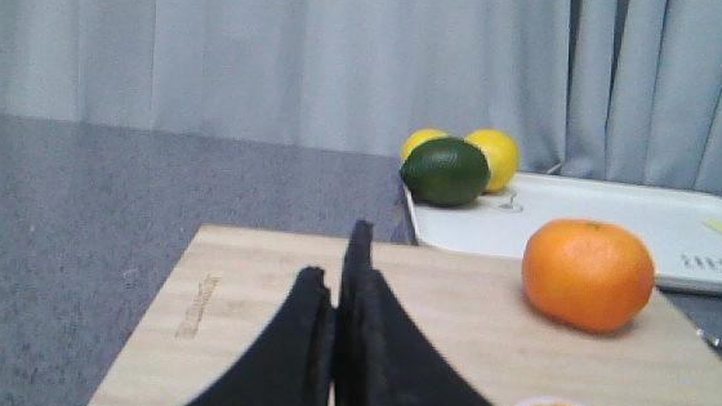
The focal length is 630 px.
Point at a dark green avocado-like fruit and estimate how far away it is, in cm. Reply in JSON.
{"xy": [444, 173], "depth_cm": 59.3}
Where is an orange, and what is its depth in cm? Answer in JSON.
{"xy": [587, 270], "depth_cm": 36.3}
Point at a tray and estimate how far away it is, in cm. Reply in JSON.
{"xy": [696, 259], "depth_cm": 56.0}
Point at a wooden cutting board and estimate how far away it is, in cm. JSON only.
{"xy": [650, 375], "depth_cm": 33.7}
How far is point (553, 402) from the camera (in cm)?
29.7
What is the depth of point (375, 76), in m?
0.788
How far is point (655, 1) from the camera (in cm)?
76.6
